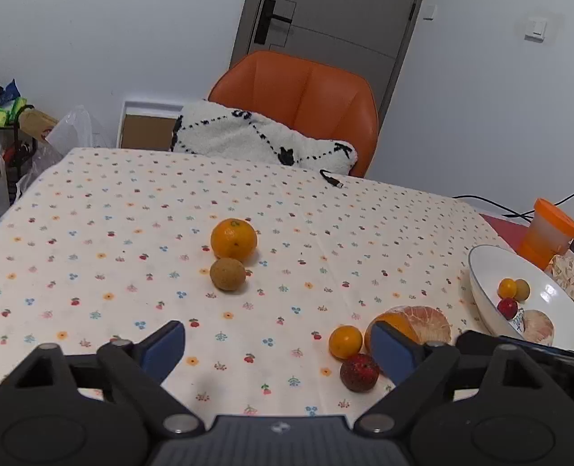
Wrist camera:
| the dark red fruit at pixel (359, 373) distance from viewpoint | 187 millimetres |
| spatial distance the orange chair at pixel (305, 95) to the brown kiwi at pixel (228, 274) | 756 millimetres |
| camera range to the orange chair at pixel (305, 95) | 864 millimetres |
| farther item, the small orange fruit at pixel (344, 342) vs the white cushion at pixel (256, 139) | The white cushion |
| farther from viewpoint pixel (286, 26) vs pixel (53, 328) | Pixel (286, 26) |
